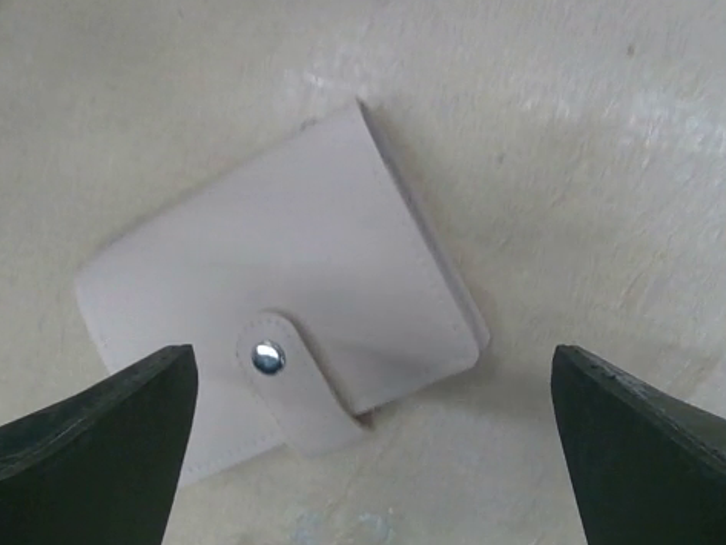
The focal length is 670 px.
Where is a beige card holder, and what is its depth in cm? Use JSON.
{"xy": [293, 264], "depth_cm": 18.8}
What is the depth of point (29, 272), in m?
0.224
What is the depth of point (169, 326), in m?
0.195
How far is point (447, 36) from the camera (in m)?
0.180
